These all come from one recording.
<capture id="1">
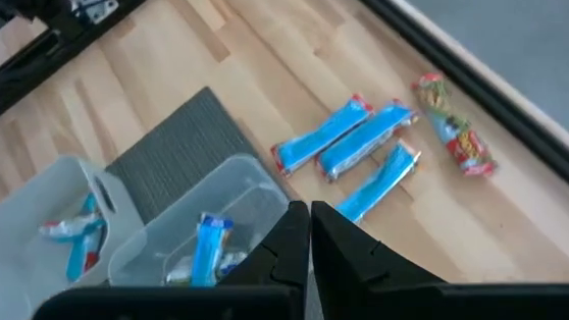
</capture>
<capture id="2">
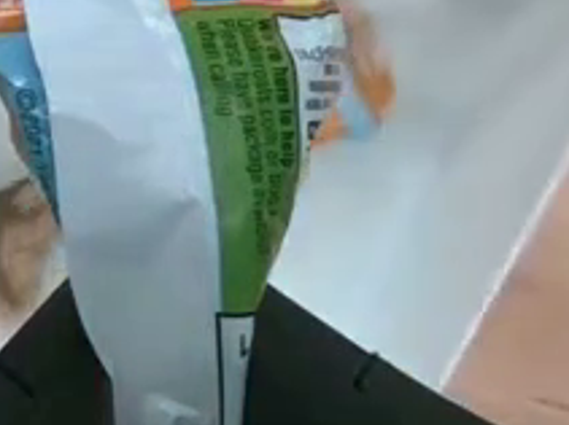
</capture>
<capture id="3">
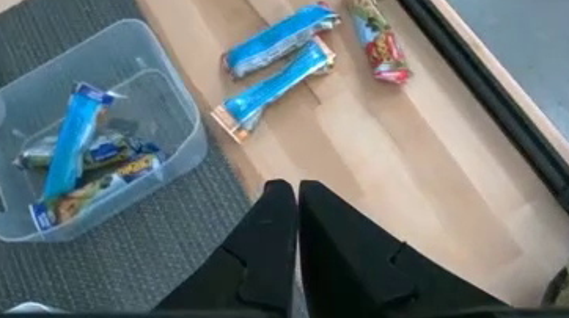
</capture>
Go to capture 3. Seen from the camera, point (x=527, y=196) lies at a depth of 0.468 m.
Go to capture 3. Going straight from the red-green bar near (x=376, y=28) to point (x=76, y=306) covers 0.385 m.
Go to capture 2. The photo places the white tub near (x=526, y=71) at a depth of 0.201 m.
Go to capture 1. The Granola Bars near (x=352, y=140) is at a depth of 0.383 m.
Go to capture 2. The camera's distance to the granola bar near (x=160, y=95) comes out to 0.073 m.
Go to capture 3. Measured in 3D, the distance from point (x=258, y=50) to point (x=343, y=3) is 0.110 m.
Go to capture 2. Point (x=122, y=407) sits 0.075 m from the camera.
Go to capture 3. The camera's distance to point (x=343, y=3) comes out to 0.539 m.
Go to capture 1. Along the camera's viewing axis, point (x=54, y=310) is 0.034 m out.
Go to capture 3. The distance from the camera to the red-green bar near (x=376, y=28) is 0.502 m.
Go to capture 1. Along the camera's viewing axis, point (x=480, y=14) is 1.305 m out.
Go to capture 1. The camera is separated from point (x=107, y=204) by 0.385 m.
